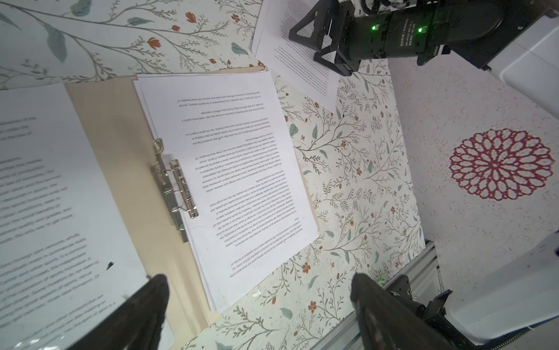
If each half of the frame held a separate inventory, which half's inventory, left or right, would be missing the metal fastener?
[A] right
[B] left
[A] right
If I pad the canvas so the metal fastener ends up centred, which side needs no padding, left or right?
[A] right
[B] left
[A] right
